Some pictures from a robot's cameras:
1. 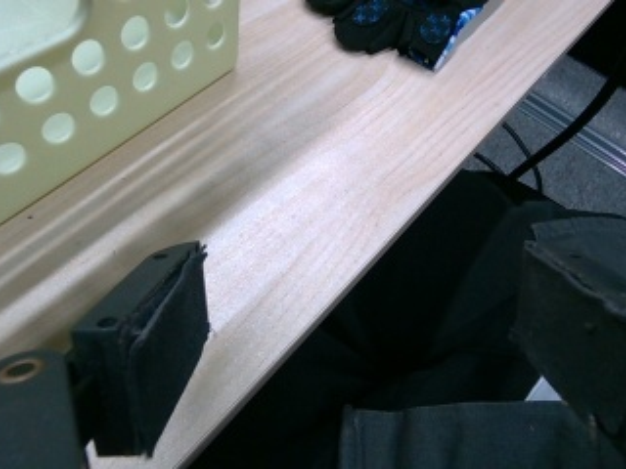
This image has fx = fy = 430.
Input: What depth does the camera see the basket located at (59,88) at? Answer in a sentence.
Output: The basket located at (59,88) sits about 112 mm away.
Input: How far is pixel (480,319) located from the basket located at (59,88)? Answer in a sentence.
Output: That's roughly 243 mm.
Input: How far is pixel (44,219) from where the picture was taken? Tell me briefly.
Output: 129 mm.
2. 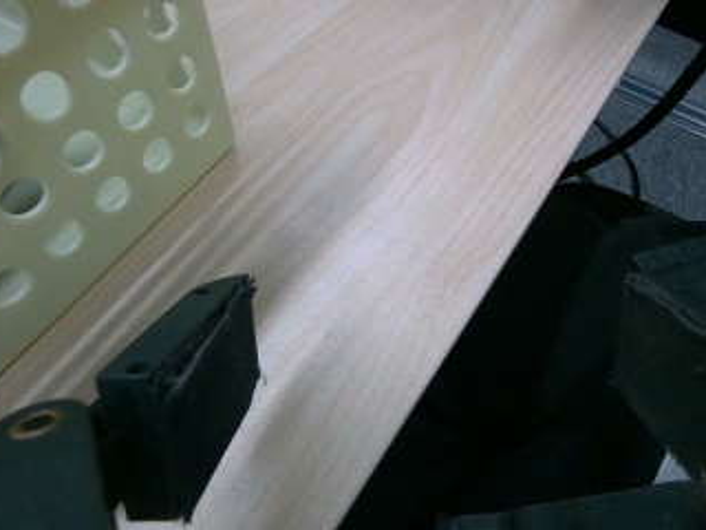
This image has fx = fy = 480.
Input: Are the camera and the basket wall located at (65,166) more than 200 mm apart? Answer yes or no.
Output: no
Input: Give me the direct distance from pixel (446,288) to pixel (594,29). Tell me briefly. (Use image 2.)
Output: Estimated: 142 mm.
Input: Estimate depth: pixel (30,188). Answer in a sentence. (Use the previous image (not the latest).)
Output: I'd estimate 127 mm.
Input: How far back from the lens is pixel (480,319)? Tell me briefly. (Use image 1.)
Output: 260 mm or so.
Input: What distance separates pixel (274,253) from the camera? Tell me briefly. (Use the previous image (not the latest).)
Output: Approximately 134 mm.
